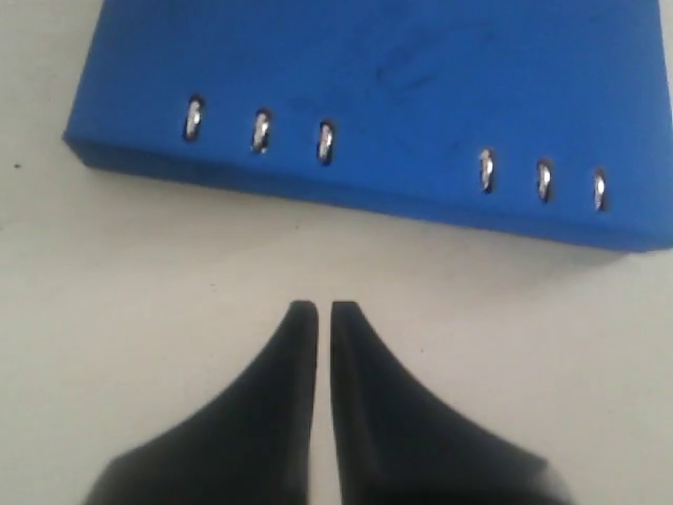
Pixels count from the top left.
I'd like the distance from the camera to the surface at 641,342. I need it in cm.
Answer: 17.3 centimetres.
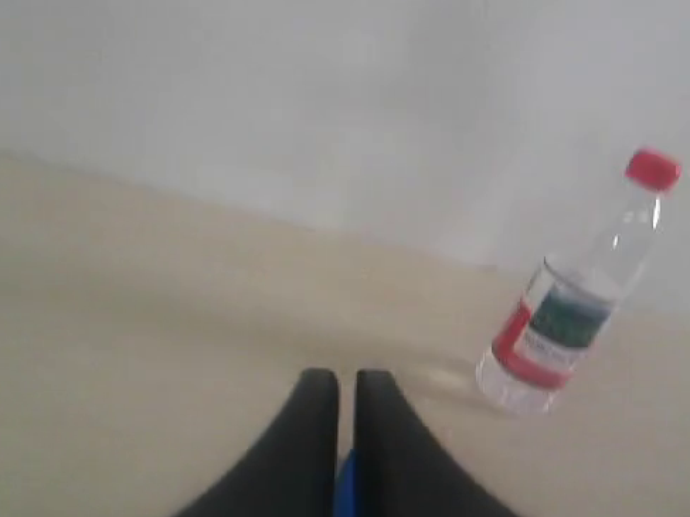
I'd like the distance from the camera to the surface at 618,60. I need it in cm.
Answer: 61.4 centimetres.
